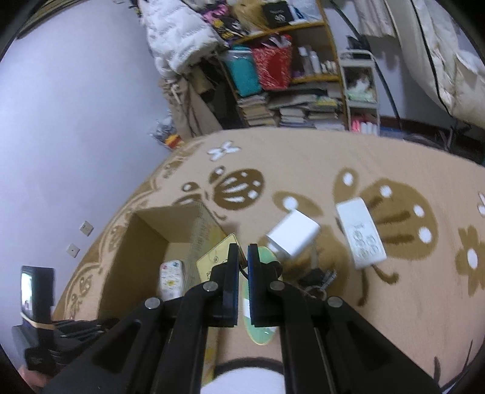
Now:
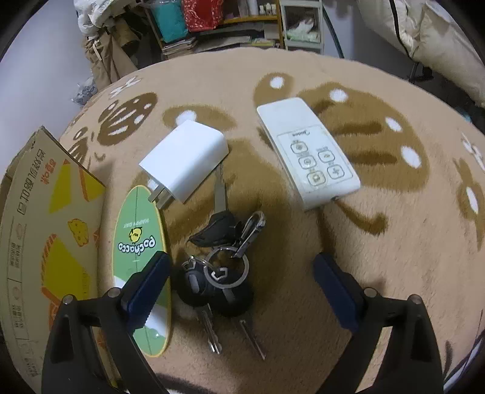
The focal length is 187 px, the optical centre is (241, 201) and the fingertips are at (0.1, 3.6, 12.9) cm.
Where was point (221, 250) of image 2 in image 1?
[313, 287]
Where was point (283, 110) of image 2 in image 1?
[351, 209]
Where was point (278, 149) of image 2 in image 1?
[346, 234]
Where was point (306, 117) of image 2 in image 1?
[363, 215]
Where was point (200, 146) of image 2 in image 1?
[307, 232]
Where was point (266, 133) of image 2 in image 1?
[340, 222]
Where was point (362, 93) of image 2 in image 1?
[402, 185]
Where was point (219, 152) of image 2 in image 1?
[315, 234]
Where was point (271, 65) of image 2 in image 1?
[343, 158]
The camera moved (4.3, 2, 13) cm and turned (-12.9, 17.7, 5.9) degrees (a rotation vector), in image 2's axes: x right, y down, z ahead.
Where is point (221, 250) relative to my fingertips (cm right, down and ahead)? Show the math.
Same point in image 1: (313, 287)
Lens distortion: too large to triangulate
Depth ≈ 12.2 cm
Right of the camera = (x - centre x) * depth / focal length = (221 - 241) * 12.2 / 187 = -1.3 cm
Down from the camera = (y - centre y) * depth / focal length = (250 - 201) * 12.2 / 187 = 3.2 cm
Offset = (right, down, depth) - fingertips = (-1.3, 3.2, 12.2) - (0.1, 3.6, 12.9) = (-1.4, -0.4, -0.7) cm
Between the fingers? yes
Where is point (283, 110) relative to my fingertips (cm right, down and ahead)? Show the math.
Same point in image 1: (351, 209)
Lens distortion: too large to triangulate
Depth ≈ 15.1 cm
Right of the camera ≈ 3.8 cm
Down from the camera ≈ -8.1 cm
Offset = (right, down, depth) - fingertips = (3.8, -8.1, 15.1) - (0.1, 3.6, 12.9) = (3.7, -11.7, 2.2) cm
Between the fingers? no
